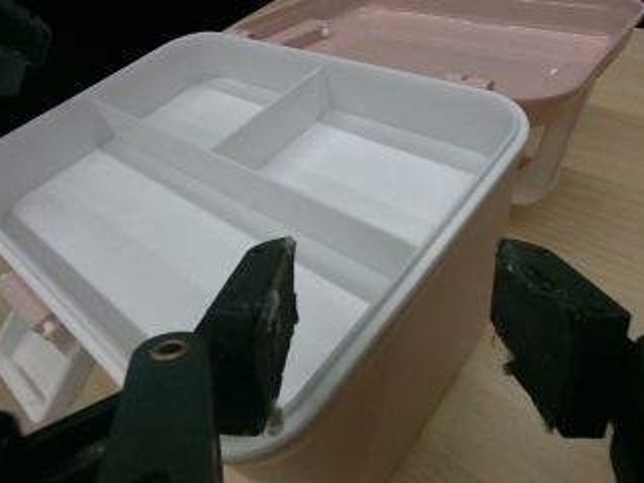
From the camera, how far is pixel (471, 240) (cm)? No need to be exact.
Depth: 15 cm.
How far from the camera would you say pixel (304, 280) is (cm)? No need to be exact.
Around 17 cm.
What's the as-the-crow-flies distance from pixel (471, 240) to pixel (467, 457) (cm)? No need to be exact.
My estimate is 12 cm.
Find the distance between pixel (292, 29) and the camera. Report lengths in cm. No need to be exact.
Looks like 31 cm.
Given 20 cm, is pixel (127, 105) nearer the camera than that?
No.
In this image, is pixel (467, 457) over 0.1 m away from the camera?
Yes.
